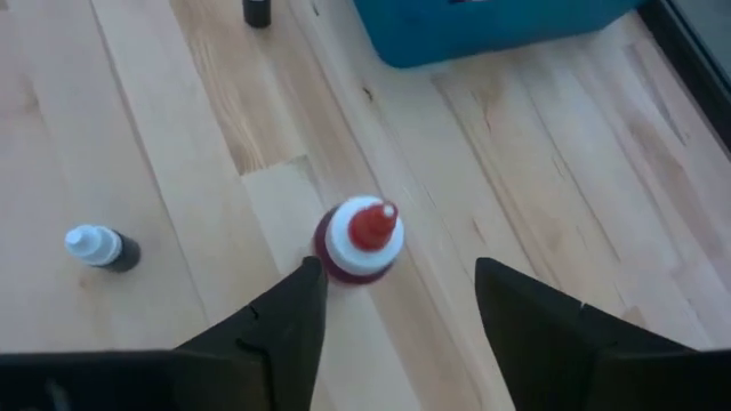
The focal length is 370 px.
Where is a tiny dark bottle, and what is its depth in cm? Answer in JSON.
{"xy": [105, 249], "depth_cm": 16.6}
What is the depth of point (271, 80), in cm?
24.9
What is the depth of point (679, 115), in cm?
33.2
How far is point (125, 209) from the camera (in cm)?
20.5
